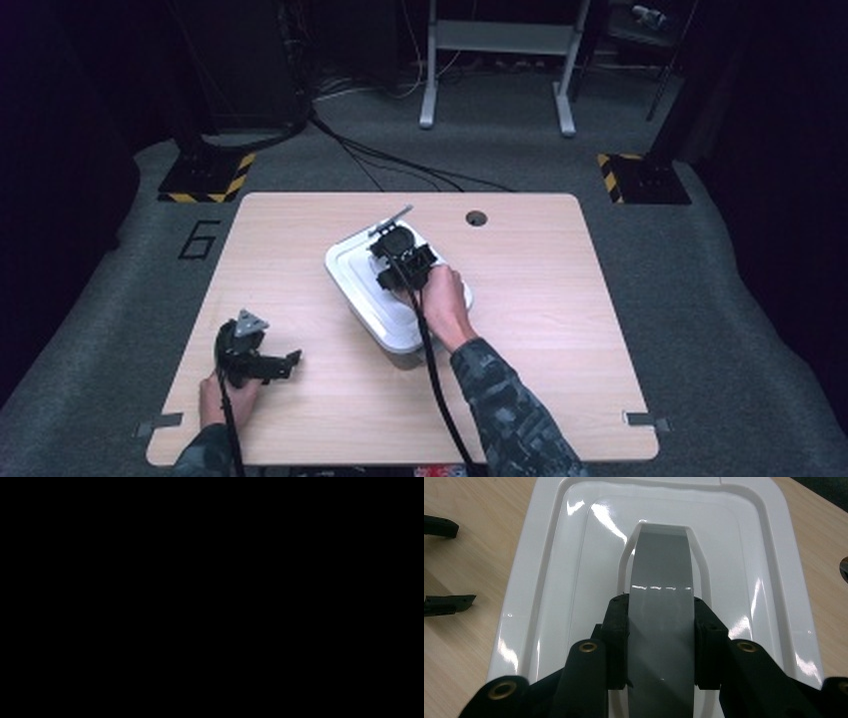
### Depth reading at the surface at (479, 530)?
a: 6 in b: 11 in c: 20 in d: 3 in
b

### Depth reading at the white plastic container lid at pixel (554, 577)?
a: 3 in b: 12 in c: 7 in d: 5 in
d

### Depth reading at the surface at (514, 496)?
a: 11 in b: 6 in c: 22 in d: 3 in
a

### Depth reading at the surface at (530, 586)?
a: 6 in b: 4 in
b

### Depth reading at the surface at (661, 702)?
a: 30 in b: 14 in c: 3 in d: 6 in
c

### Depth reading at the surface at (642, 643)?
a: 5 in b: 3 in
b

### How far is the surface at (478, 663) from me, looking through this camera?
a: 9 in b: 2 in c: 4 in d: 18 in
a

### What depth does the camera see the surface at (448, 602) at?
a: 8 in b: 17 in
a

